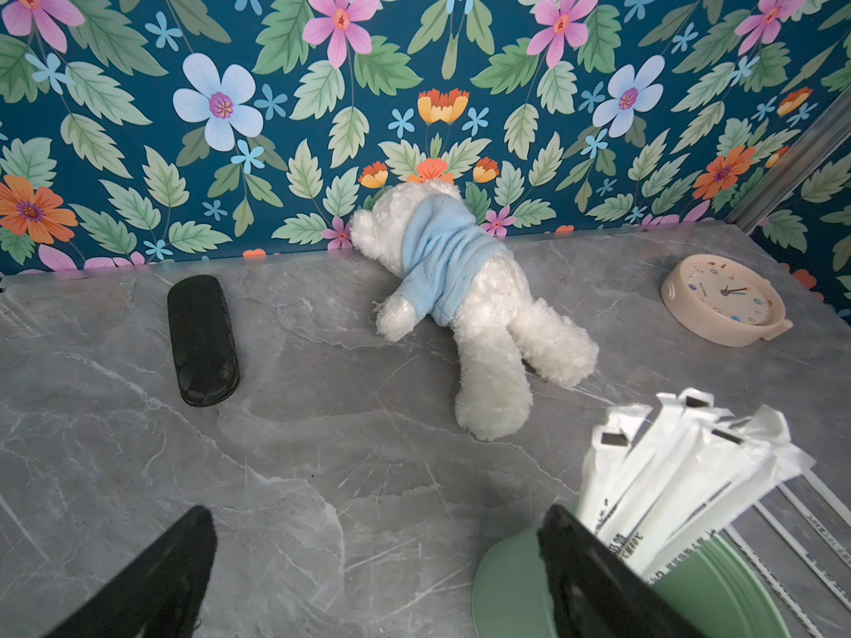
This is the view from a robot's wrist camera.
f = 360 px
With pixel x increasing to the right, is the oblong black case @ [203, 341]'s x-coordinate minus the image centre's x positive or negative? Negative
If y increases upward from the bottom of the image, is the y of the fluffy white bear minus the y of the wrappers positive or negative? Positive
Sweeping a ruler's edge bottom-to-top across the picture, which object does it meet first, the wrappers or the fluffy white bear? The wrappers
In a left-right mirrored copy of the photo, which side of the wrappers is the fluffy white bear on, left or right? Right
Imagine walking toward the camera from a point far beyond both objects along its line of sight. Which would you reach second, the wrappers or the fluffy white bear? The wrappers
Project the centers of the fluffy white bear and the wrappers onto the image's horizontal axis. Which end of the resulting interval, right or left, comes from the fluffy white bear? Left
